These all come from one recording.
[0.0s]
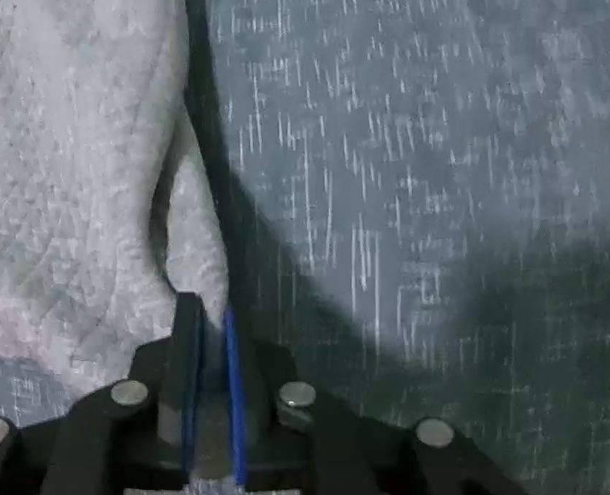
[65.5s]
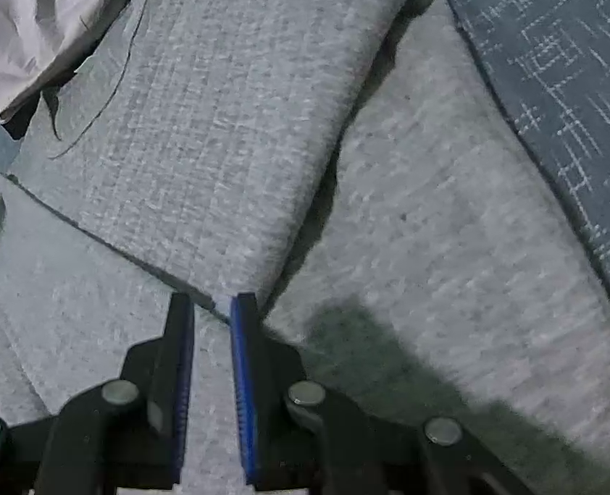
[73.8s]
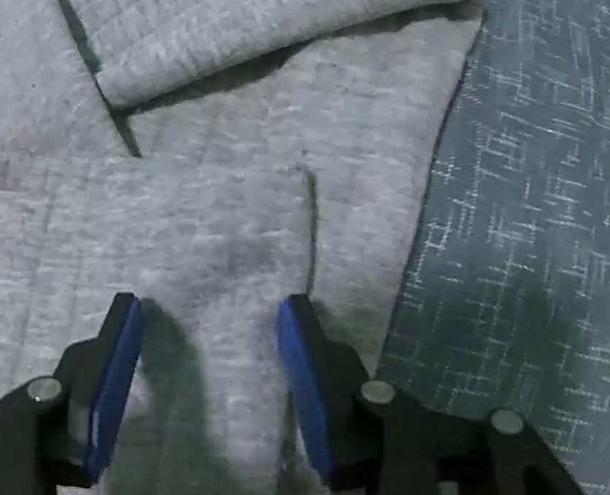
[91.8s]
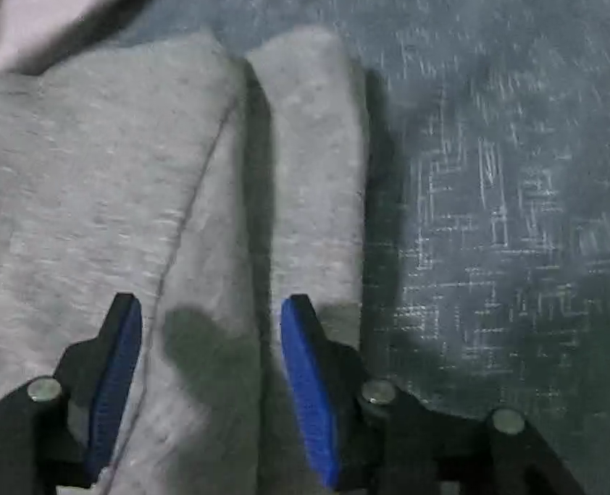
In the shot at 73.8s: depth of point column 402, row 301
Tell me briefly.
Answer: 0.143 meters or so.
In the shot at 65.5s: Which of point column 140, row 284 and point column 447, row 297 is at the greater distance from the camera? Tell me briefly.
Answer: Point column 140, row 284 is the more distant one.
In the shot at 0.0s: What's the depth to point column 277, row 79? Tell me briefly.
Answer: About 0.185 meters from the camera.
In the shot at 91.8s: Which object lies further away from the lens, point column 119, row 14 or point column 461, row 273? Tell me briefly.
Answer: I think point column 119, row 14.
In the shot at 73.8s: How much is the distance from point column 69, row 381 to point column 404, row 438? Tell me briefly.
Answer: approx 0.066 meters
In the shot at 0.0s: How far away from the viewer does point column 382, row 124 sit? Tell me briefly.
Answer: The camera is 0.172 meters from point column 382, row 124.
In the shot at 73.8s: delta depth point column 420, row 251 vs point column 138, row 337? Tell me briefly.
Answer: It's 0.032 meters deeper.
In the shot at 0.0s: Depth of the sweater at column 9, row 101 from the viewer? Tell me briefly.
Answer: Depth: 0.201 meters.
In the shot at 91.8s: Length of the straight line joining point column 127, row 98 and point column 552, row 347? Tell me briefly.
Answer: My estimate is 0.214 meters.
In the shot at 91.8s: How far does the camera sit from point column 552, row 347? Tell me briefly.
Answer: Somewhere near 0.153 meters.
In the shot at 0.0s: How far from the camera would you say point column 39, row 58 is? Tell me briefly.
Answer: About 0.196 meters from the camera.
